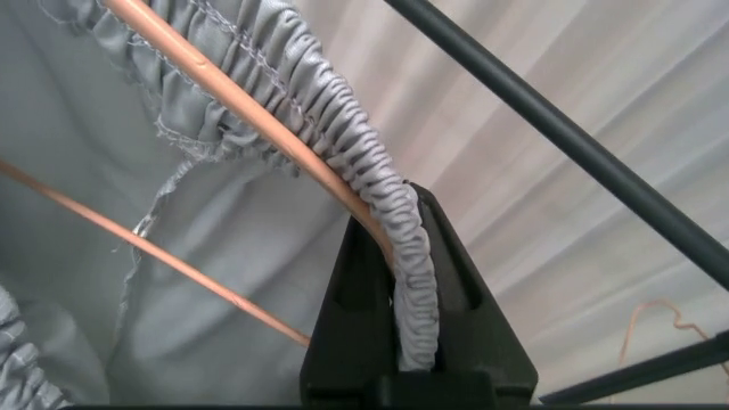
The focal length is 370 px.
The scene depth at the point at (x=477, y=65) is 13.0 in.
From where the picture was taken, the point at (x=676, y=330) is about 36.0 in away.
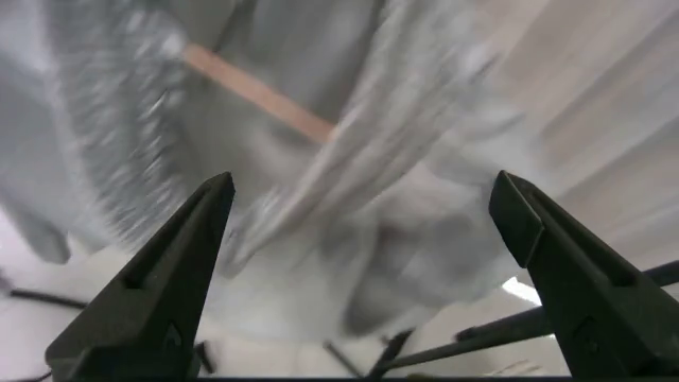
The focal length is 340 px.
The scene depth at the point at (x=469, y=319) is 47.5 in.
From where the picture was taken, the point at (x=547, y=343) is about 49.0 in away.
